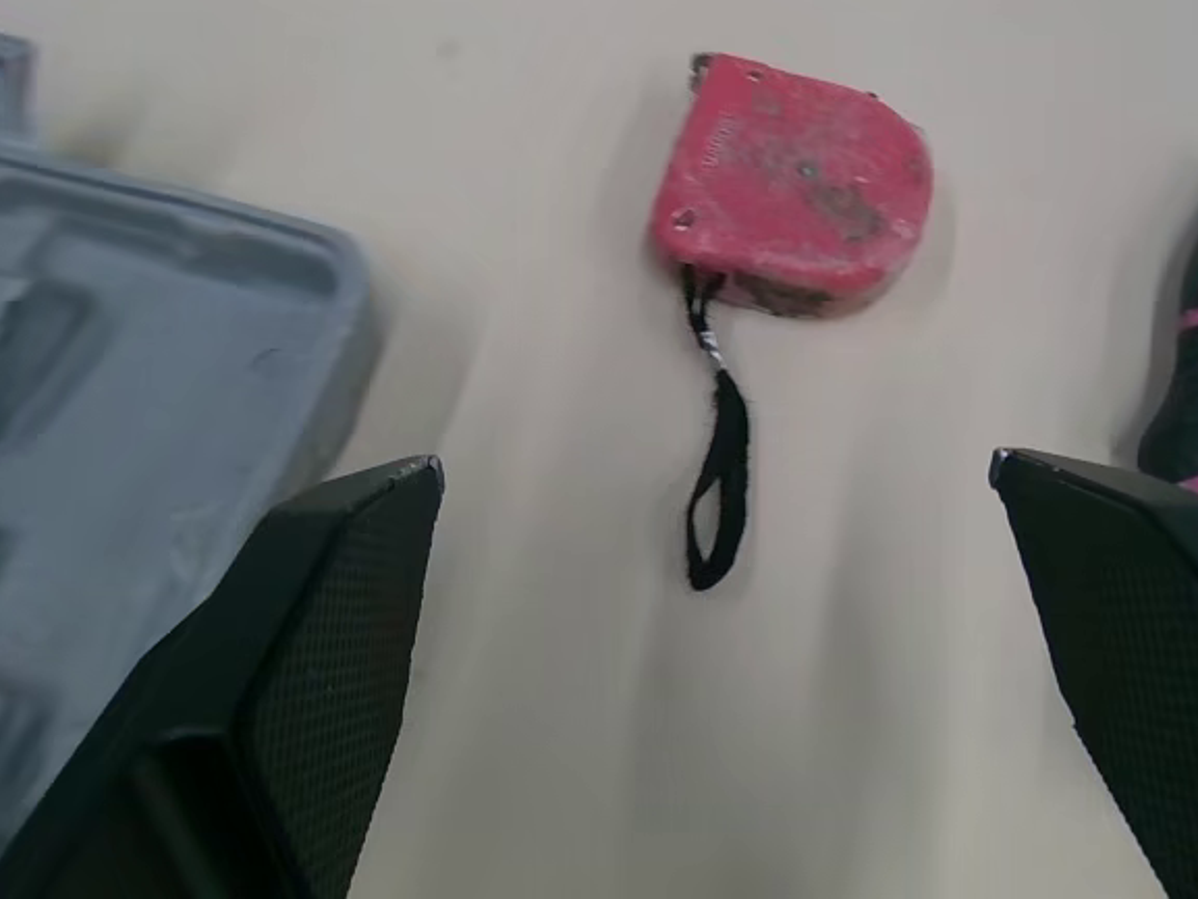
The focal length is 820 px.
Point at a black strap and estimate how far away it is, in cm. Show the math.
Location: (725, 461)
Edges: (715, 274), (718, 582)
Size in the image = sqrt((718 - 715)**2 + (582 - 274)**2) = 308 px
True size ~ 6.4 cm
Distance = focal length * true size / size in the image = 820 * 6.4 / 308 = 17.0 cm
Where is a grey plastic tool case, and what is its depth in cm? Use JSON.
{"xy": [175, 339], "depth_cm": 15.9}
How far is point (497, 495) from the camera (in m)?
0.156
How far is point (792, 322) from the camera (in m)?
0.179
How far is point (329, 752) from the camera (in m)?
0.068
